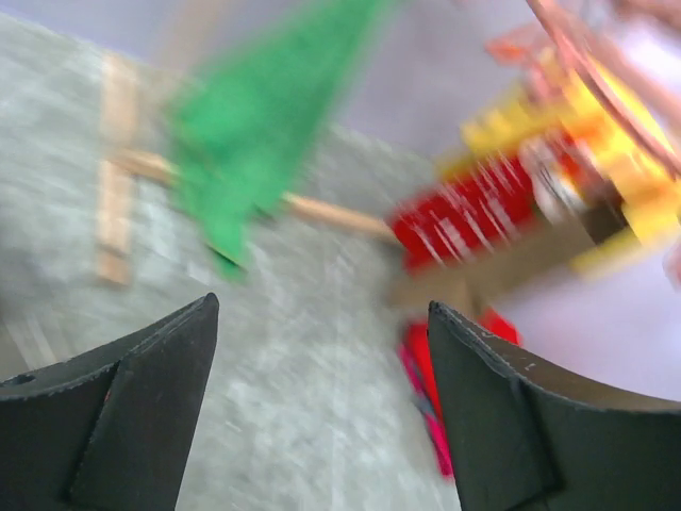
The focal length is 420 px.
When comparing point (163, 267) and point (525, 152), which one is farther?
point (525, 152)

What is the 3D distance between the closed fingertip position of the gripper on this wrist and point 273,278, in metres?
0.378

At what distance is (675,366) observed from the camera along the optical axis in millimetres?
649

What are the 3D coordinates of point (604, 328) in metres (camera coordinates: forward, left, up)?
(0.717, -0.462, -0.122)

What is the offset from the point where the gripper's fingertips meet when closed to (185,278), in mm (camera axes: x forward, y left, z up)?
(291, 156, -4)

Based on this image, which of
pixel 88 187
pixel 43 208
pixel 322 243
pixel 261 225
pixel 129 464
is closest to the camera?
pixel 129 464

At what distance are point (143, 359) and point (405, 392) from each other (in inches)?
21.82

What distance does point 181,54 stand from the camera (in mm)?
534

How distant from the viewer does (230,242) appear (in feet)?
1.573

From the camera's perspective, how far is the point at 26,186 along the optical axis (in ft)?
1.215

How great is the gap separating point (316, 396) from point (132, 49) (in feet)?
1.567

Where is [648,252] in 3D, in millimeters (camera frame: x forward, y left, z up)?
(674, -507, 9)

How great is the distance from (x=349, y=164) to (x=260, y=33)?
256 mm

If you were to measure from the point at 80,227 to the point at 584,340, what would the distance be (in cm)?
78.8

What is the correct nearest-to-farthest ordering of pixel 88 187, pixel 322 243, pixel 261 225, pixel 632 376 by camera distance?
pixel 88 187
pixel 261 225
pixel 322 243
pixel 632 376

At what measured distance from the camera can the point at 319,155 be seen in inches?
26.65

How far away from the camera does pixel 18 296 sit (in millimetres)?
336

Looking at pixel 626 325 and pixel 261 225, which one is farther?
pixel 626 325

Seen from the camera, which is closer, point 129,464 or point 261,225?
point 129,464

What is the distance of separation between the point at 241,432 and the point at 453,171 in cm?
53.1

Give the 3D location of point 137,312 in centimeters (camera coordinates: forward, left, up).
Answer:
(39.5, 19.2, -5.2)

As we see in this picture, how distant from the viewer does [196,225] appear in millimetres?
471

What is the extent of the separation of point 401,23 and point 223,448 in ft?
1.976

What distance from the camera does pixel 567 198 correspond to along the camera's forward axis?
0.455 meters

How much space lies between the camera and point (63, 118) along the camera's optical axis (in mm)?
417

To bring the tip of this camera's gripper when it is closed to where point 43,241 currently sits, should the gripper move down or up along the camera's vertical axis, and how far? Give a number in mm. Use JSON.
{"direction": "up", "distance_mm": 33}

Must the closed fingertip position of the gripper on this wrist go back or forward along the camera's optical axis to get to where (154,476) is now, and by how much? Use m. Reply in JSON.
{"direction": "back", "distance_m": 0.049}
